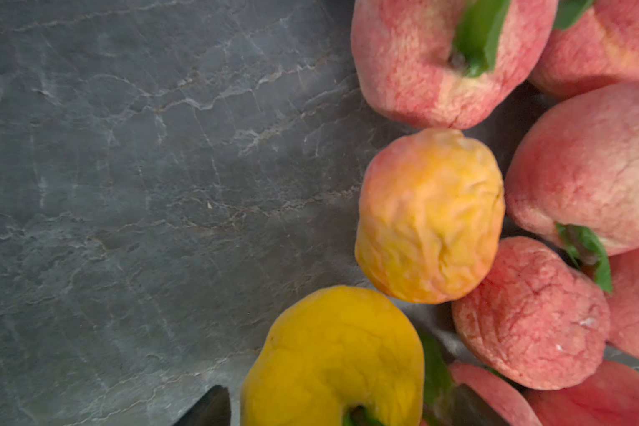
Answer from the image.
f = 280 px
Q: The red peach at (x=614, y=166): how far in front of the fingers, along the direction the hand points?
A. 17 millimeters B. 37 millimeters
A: B
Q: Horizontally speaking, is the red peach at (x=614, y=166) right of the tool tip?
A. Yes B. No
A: A
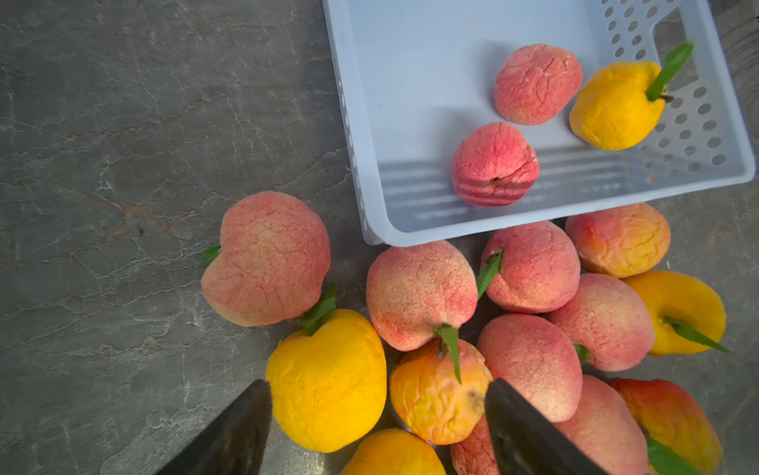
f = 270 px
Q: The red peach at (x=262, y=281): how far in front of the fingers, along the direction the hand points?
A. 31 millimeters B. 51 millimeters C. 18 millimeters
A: B
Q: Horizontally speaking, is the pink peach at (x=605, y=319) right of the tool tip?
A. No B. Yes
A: B
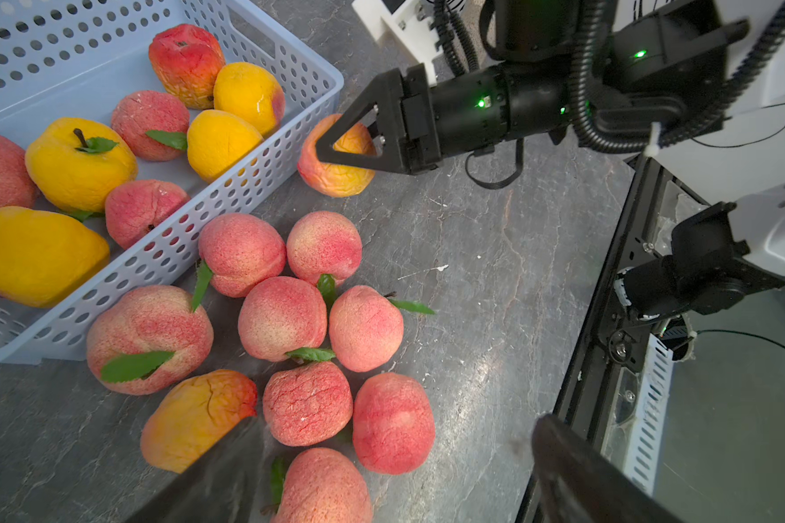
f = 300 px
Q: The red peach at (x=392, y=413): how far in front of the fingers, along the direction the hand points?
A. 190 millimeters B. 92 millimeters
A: B
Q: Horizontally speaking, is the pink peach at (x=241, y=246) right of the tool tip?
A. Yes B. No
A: B
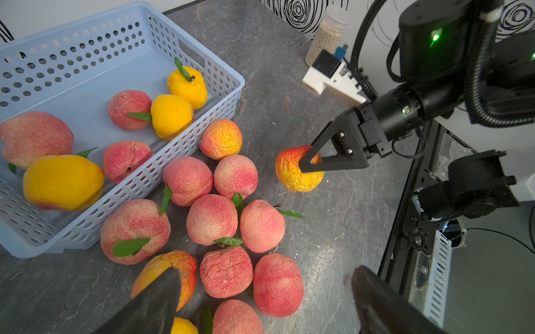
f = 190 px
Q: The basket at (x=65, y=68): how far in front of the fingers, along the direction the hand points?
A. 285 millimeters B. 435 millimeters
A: A
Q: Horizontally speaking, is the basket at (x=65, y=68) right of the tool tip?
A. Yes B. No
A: B
